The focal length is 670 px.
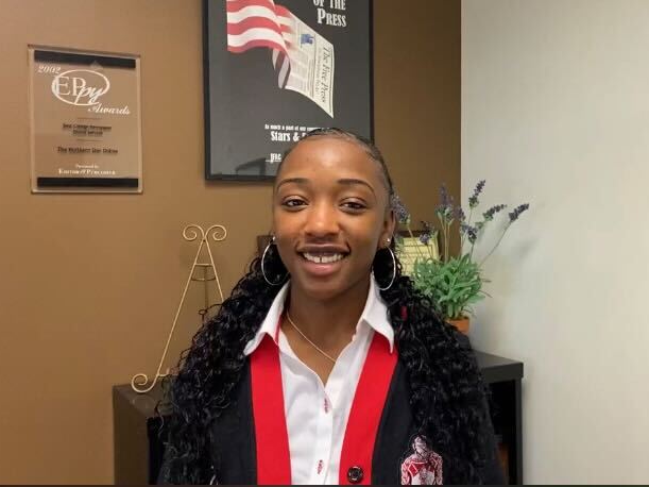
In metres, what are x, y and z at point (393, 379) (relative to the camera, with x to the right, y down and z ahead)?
(0.11, 0.22, 1.11)

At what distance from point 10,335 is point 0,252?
204 mm

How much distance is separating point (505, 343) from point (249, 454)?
4.22ft

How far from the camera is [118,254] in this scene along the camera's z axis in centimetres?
177

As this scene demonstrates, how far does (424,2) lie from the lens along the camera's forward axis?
7.46ft

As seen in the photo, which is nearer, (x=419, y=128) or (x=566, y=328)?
(x=566, y=328)

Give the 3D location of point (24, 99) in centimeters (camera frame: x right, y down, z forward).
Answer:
(-74, -35, 166)

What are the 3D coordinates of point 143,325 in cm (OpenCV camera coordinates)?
(-49, 22, 182)

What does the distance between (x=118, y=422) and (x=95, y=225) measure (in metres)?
0.51

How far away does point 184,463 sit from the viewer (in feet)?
3.51

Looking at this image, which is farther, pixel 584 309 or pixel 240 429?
pixel 584 309

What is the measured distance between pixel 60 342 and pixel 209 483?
31.9 inches

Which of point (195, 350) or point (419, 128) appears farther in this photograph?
point (419, 128)

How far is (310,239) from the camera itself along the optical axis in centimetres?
100

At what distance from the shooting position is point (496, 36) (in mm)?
2170

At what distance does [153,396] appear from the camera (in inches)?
67.1

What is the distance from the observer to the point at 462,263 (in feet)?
6.54

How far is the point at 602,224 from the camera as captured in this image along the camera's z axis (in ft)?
5.85

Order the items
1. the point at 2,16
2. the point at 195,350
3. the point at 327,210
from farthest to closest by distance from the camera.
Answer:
the point at 2,16 > the point at 195,350 > the point at 327,210

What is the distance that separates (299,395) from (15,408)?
0.92m

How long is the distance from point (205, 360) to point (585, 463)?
1164mm

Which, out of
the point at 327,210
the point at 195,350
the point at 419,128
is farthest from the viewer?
the point at 419,128

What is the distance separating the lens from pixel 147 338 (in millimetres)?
1822
